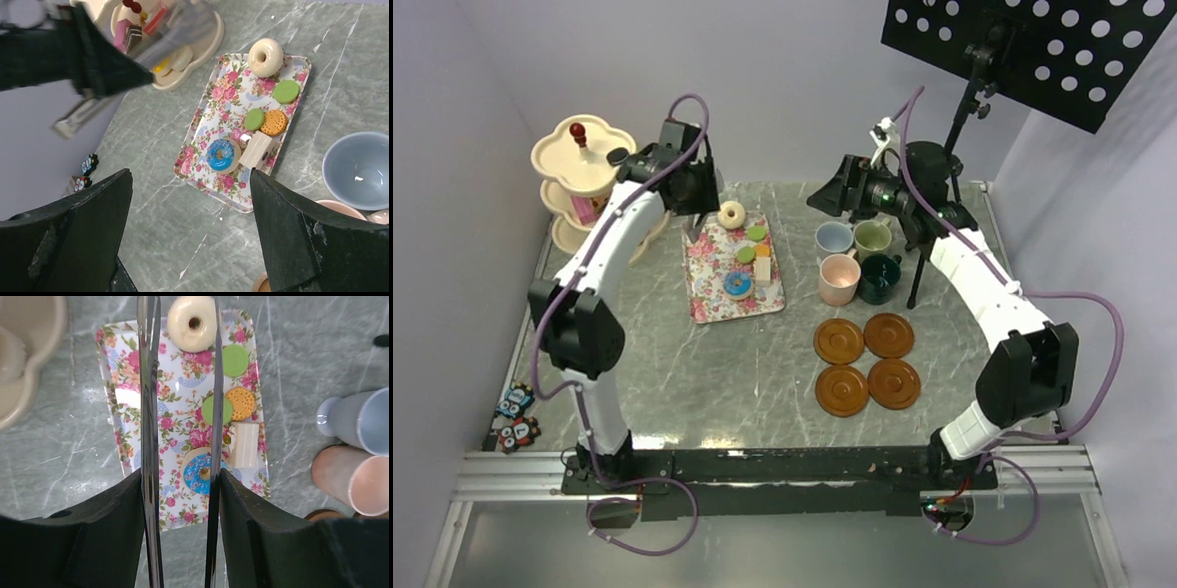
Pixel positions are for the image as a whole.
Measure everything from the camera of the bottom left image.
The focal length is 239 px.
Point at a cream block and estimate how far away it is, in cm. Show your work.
Position in the image: (244, 445)
Edge pixels: (243, 468), (244, 423)
Apparent size = sqrt((244 - 243)^2 + (468 - 423)^2) = 45 px
Physical size: about 6.4 cm
Distance = focal length * physical size / apparent size = 239 * 6.4 / 45 = 34.0 cm
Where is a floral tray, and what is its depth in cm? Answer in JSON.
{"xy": [118, 385], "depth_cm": 32.6}
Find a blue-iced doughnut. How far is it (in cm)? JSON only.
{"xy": [196, 472], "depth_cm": 33.1}
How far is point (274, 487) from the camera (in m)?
0.40
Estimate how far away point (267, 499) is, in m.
0.38
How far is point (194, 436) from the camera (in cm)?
35.3
